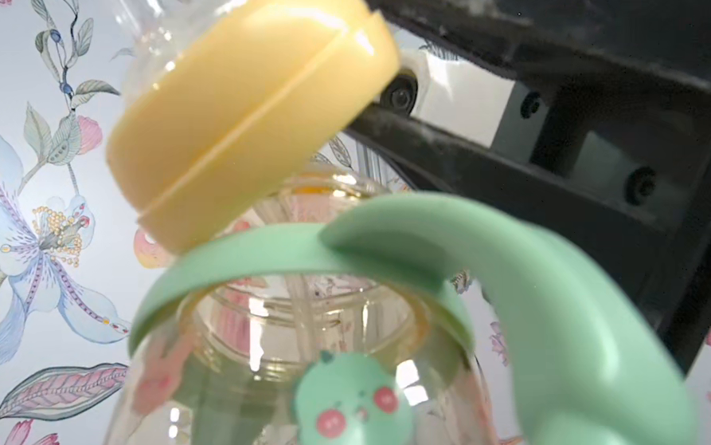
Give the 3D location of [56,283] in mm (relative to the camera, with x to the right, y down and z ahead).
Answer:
(-329, 63, 556)

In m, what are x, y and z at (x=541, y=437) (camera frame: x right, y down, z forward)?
(0.017, 0.018, 0.049)

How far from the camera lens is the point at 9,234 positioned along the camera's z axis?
1.748 feet

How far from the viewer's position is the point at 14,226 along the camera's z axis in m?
0.538

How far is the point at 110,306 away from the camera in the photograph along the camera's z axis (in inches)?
23.34

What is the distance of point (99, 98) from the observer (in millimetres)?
646

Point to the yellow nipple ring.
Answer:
[254,95]

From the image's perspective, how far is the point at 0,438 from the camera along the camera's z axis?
482 mm

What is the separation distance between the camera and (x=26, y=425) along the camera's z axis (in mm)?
502

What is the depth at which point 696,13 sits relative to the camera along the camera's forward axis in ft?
0.324

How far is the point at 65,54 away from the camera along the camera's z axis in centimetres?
62.7
